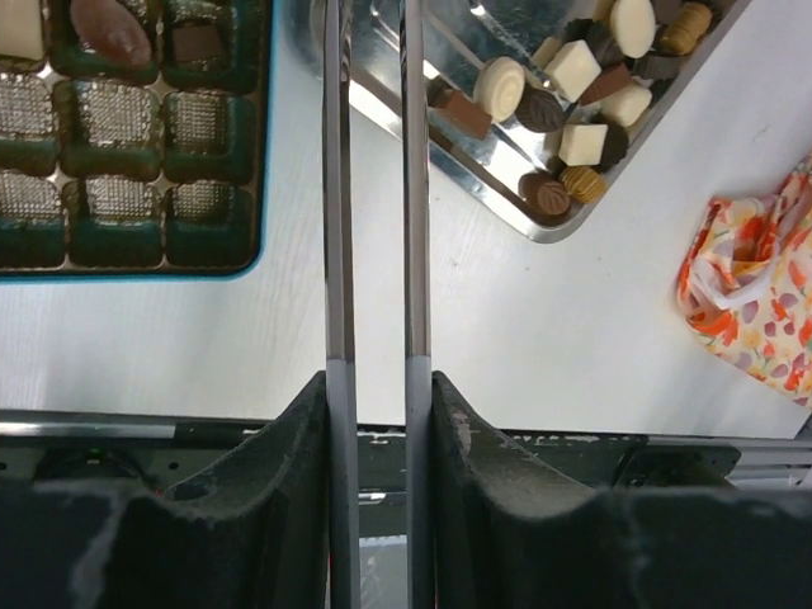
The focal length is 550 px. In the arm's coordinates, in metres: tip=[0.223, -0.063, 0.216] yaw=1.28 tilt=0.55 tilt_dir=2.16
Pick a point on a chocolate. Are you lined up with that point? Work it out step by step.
Chocolate: at (538, 113)
Spot straight below the gripper: (255, 188)
Offset right in the image ≈ 0.181 m
Offset up in the image ≈ 0.034 m
Image right, in the arm's axes = (cos(yaw), sin(yaw)) = (cos(1.28), sin(1.28)) = (0.287, 0.958)
Image up, in the arm's axes = (-sin(yaw), cos(yaw)) = (-0.958, 0.287)
Move = offset right · image right + offset up · image up = 0.181 · (0.287, 0.958) + 0.034 · (-0.958, 0.287) = (0.019, 0.183) m
New position = tip + move = (0.223, -0.063) + (0.019, 0.183) = (0.242, 0.120) m
Length of the move = √(0.019² + 0.183²) = 0.184 m
Lined up (within 0.02 m)? 0.184 ≥ 0.02, so no
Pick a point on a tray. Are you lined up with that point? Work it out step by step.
Tray: at (64, 164)
Spot straight below the gripper: (255, 188)
Offset right in the image ≈ -0.089 m
Offset up in the image ≈ 0.032 m
Image right, in the arm's axes = (cos(yaw), sin(yaw)) = (cos(1.28), sin(1.28)) = (0.287, 0.958)
Image up, in the arm's axes = (-sin(yaw), cos(yaw)) = (-0.958, 0.287)
Move = offset right · image right + offset up · image up = -0.089 · (0.287, 0.958) + 0.032 · (-0.958, 0.287) = (-0.056, -0.076) m
New position = tip + move = (0.223, -0.063) + (-0.056, -0.076) = (0.167, -0.139) m
Length of the move = √((-0.056)² + (-0.076)²) = 0.094 m
Lined up (within 0.02 m)? 0.094 ≥ 0.02, so no
